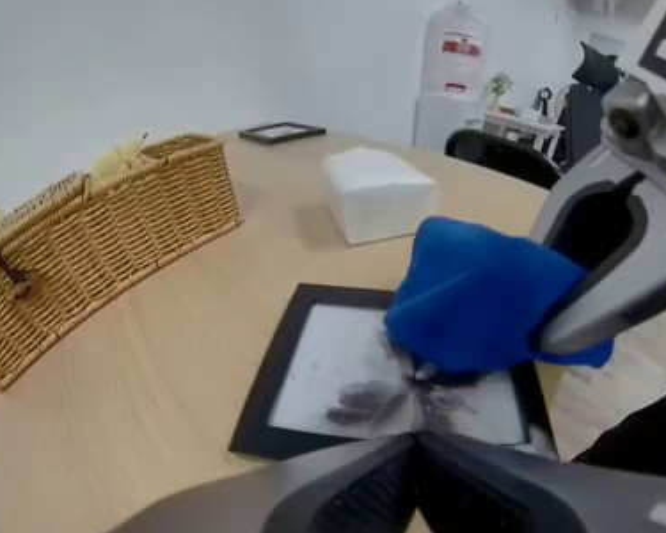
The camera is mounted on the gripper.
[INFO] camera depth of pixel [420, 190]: 0.229m
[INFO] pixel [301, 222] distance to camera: 0.295m
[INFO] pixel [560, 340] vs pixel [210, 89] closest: Pixel [560, 340]
